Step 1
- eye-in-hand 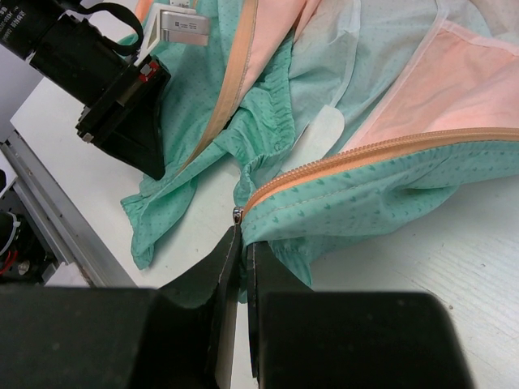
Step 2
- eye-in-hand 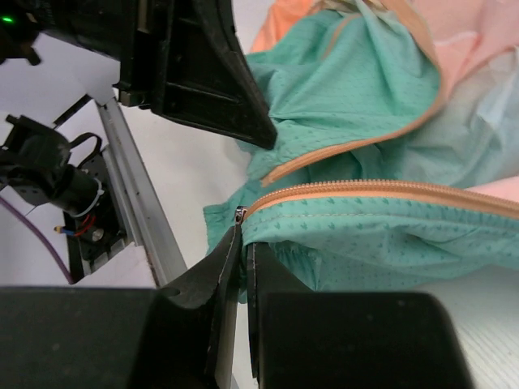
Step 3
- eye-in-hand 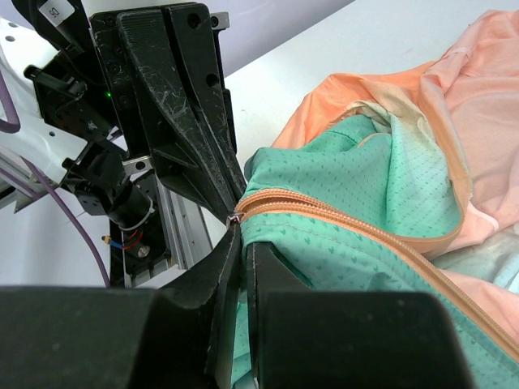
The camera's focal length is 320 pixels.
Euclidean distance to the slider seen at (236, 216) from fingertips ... 0.010 m
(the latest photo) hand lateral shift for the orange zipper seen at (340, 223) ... Right by 0.041 m
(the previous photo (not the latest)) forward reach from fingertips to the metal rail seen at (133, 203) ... 0.206 m
